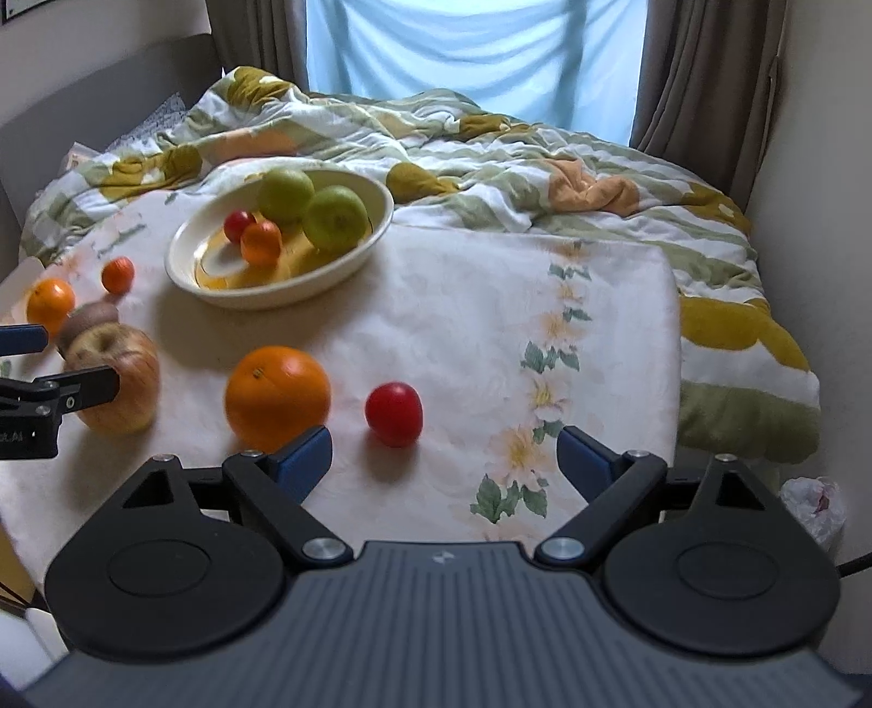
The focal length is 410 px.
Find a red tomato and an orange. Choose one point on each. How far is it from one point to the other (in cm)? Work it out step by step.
Red tomato: at (395, 414), depth ≈ 19.7 cm
Orange: at (277, 394), depth ≈ 17.8 cm
Offset in the image plane ≈ 5.5 cm
Depth offset = 19.7 - 17.8 = 1.9 cm
Distance = sqrt(offset in the image plane^2 + depth offset^2) = sqrt(5.5^2 + 1.9^2) = 5.8 cm
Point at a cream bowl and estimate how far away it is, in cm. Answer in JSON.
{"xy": [180, 261], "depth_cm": 28.3}
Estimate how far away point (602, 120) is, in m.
1.233
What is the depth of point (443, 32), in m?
1.185
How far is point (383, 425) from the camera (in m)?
0.198
